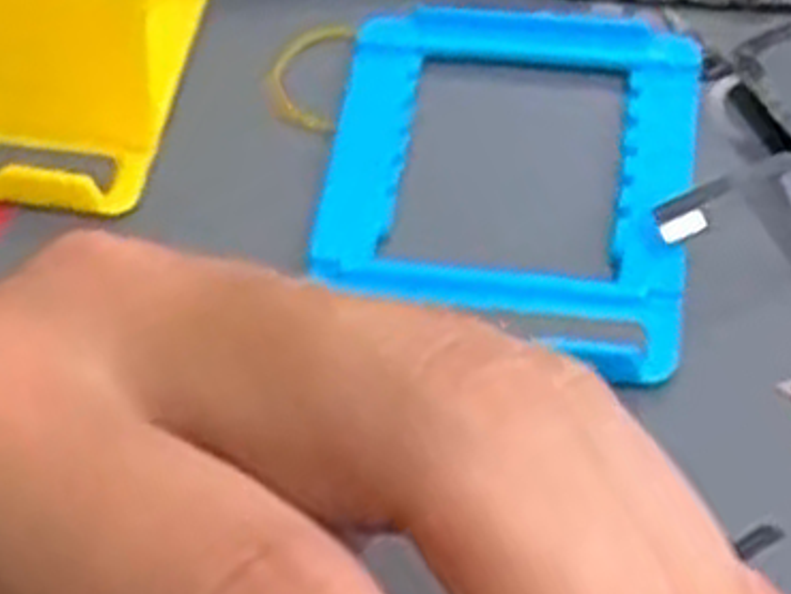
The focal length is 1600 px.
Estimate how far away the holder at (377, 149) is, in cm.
31.0
